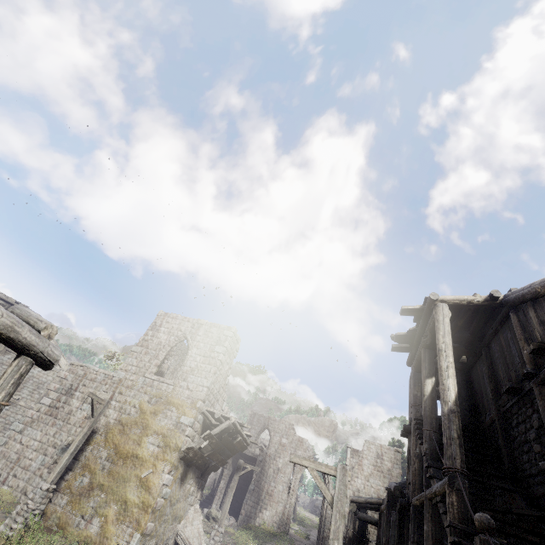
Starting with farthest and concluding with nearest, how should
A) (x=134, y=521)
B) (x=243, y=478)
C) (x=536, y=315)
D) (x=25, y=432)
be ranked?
(x=243, y=478)
(x=25, y=432)
(x=134, y=521)
(x=536, y=315)

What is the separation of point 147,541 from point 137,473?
2676 mm

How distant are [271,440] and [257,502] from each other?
637 cm

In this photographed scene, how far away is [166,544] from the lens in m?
13.6

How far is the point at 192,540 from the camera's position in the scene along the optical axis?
48.0ft

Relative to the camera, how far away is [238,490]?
103 feet

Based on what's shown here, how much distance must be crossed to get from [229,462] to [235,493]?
17.5 feet

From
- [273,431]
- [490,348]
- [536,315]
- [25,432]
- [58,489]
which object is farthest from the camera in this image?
[273,431]

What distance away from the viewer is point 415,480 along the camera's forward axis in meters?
9.68

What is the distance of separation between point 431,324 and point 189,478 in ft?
48.5

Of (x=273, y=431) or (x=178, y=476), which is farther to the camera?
(x=273, y=431)

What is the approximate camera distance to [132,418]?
14.7 meters

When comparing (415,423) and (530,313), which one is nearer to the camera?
(530,313)

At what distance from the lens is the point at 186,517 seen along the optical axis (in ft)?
49.5

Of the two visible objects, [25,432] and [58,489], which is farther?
[25,432]

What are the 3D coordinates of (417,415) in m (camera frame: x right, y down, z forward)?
(5.91, 5.80, 11.09)

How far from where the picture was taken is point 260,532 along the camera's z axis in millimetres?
25484

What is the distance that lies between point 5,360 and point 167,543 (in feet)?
62.1

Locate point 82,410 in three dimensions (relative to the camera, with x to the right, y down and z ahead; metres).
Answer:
(-11.60, 8.38, 16.61)

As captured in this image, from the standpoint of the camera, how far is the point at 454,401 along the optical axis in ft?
23.6

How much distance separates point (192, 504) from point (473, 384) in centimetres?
1621

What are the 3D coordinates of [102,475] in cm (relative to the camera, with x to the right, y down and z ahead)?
(-810, 969, 1300)

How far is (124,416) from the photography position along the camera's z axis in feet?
48.5
